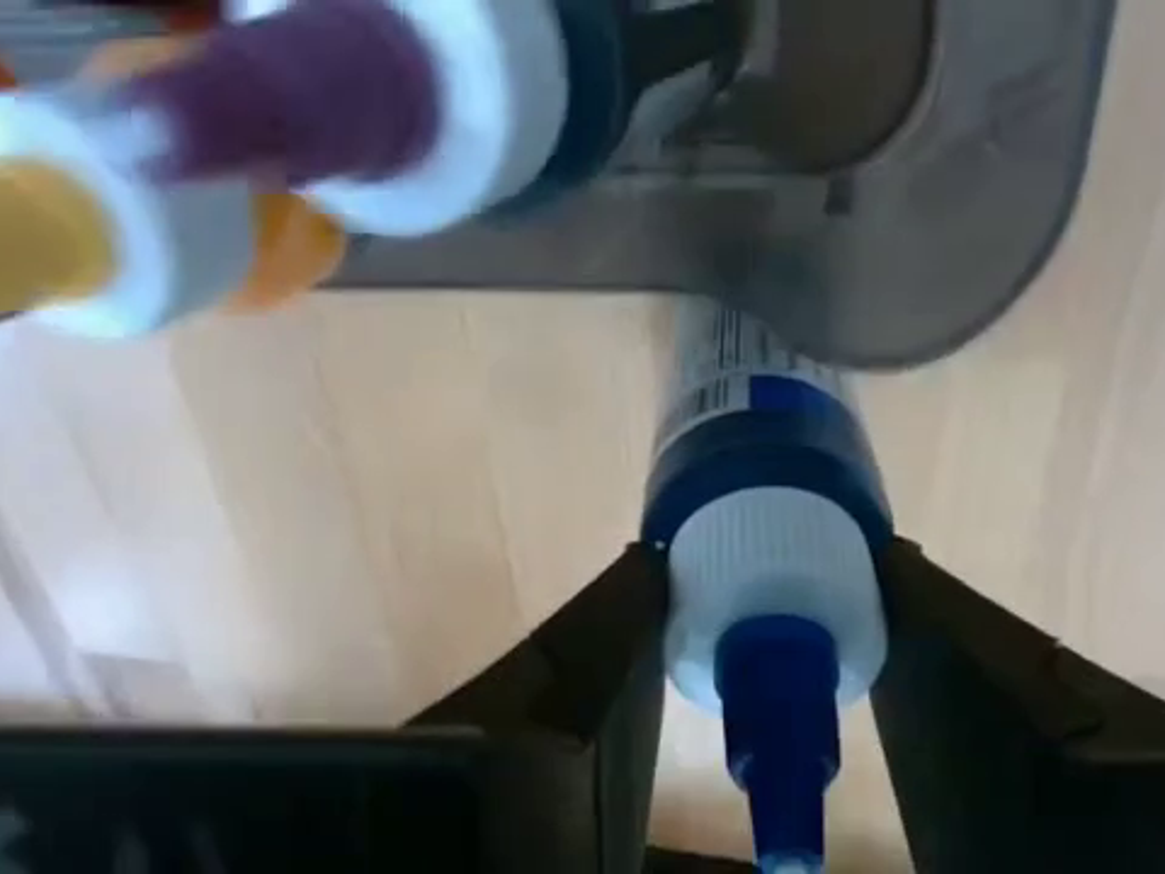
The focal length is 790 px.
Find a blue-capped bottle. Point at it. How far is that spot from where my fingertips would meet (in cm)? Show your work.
Where the fingertips would meet: at (754, 582), depth ≈ 11.0 cm
Blue-capped bottle: at (768, 511), depth ≈ 9.2 cm
Forward = object depth − fingertip depth = 9.2 − 11.0 = -1.8 cm
Right of the fingertips ≈ 0.0 cm
Down from the fingertips ≈ -1.1 cm
Distance = √(forward² + right² + down²) = √((-1.8)² + 0.0² + (-1.1)²) = 2.1 cm
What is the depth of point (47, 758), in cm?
3.4
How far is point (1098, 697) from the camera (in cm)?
6.4
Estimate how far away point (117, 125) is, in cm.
7.8
